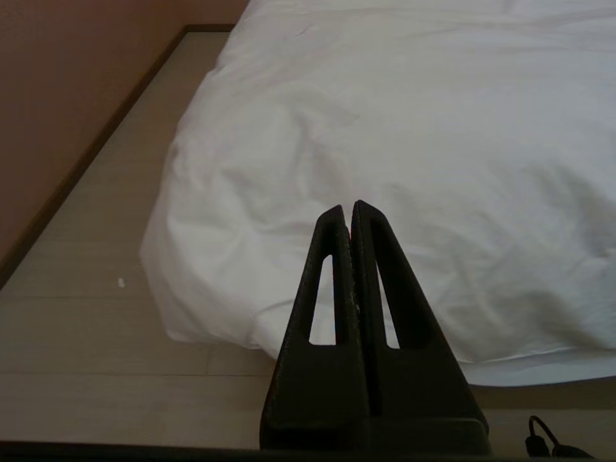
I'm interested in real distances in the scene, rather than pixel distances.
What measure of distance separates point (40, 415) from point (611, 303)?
36.88 inches

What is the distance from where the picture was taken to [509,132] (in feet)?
1.182

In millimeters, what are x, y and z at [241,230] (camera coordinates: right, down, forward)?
(-62, 0, 399)

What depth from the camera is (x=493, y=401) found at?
0.776 metres

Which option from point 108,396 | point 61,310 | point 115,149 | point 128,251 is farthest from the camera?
point 115,149

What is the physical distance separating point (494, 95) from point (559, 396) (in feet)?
2.169

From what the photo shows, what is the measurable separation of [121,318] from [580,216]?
908mm

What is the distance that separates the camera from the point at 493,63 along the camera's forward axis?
41.4 centimetres

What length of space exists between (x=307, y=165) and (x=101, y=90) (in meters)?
1.386

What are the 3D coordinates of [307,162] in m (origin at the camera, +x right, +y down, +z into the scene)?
(0.000, -0.064, 0.395)

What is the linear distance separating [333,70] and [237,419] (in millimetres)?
638

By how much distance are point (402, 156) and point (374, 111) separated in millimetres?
54

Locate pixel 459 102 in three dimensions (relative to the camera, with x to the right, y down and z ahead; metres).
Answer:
(0.138, -0.116, 0.380)

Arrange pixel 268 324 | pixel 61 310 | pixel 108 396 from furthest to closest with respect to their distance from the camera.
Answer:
pixel 61 310 > pixel 108 396 > pixel 268 324

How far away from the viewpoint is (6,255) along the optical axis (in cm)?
104.8

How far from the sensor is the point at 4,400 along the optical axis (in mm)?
818

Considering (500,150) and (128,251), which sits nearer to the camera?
(500,150)

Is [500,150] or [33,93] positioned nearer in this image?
[500,150]

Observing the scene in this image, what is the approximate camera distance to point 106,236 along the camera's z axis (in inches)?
45.20

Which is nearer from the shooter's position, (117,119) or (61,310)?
(61,310)

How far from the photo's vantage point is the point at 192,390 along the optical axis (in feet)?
2.681

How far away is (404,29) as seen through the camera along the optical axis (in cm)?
49.2

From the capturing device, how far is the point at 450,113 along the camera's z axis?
1.229 feet
